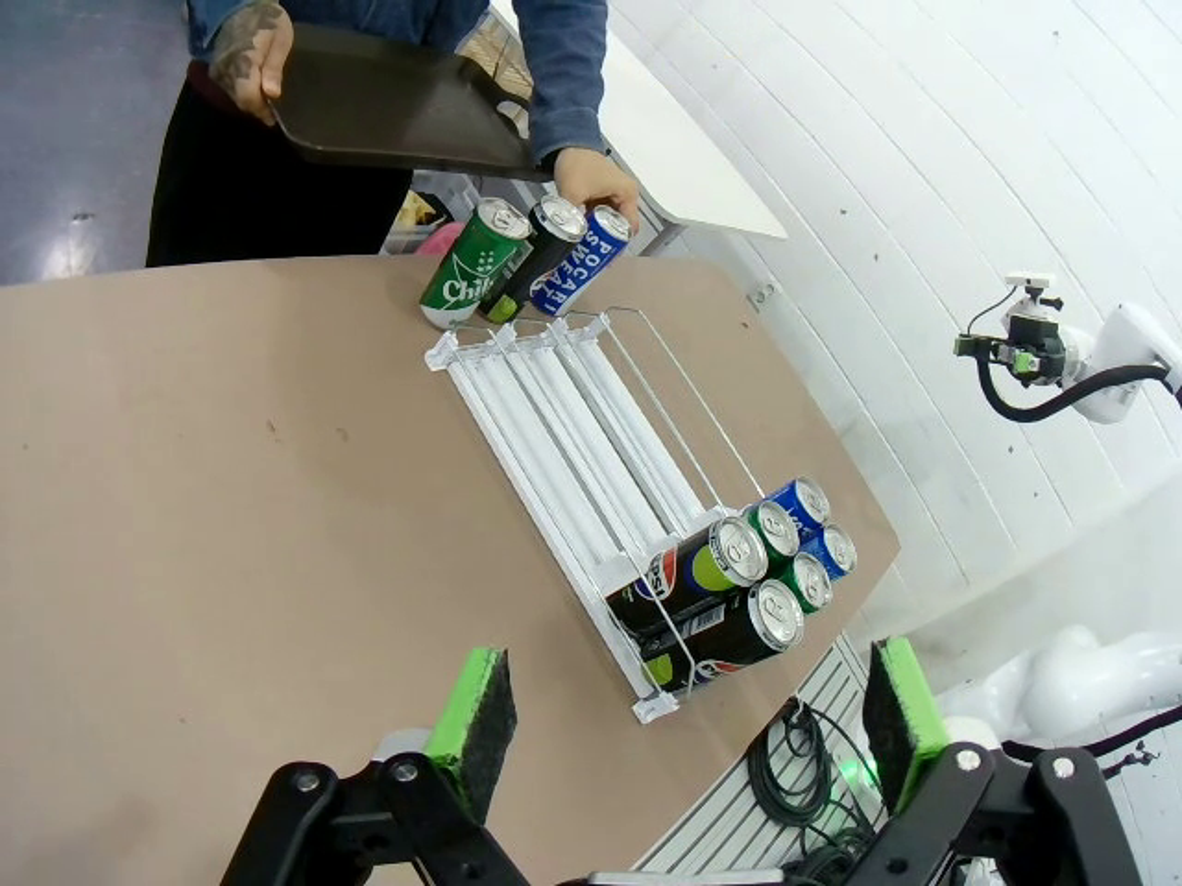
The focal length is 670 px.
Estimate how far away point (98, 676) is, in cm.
30.0
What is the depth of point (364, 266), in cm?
59.9
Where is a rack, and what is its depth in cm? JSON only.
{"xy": [601, 484], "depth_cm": 64.1}
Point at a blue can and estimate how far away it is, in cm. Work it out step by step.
Location: (802, 497)
Endpoints: (787, 483), (821, 527)
Size in pixels = √((821 − 787)² + (527 − 483)²) = 56 px
Physical size ≈ 5.2 cm
Depth = focal length × physical size / size in pixels = 670 × 5.2 / 56 = 62.2 cm
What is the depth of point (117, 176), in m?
1.44
